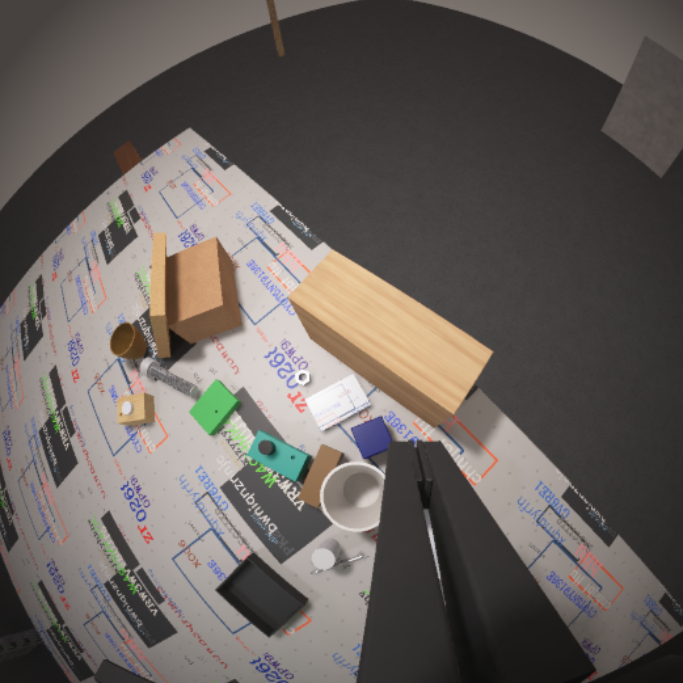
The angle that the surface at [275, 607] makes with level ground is 0 deg.
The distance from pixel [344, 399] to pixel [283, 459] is 0.112 m.
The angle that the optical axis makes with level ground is 68 deg.
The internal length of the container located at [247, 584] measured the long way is 0.094 m.
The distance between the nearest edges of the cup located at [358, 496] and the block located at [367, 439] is 0.009 m.
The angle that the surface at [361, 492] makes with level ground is 0 deg.
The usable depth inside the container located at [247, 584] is 0.024 m.
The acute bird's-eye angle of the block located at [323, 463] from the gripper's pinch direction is 68 deg.
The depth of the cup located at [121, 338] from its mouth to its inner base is 0.042 m.
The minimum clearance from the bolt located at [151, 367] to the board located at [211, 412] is 0.011 m.
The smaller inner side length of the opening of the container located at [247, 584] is 0.076 m.
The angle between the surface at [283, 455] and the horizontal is 1 deg.
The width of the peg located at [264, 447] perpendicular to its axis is 0.019 m.
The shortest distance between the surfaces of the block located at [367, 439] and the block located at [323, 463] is 0.021 m.
